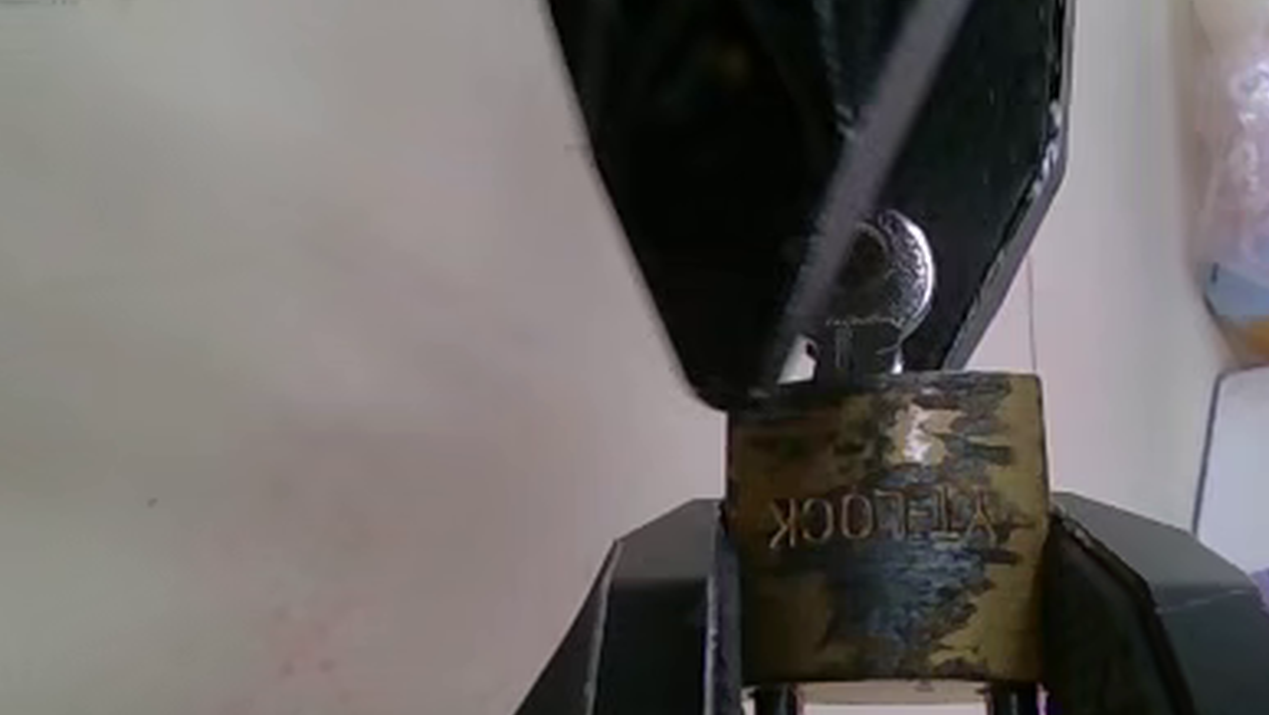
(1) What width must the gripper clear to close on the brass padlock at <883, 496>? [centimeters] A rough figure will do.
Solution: Best guess: 2 centimeters.
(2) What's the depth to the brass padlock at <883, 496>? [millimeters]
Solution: Maybe 90 millimeters.
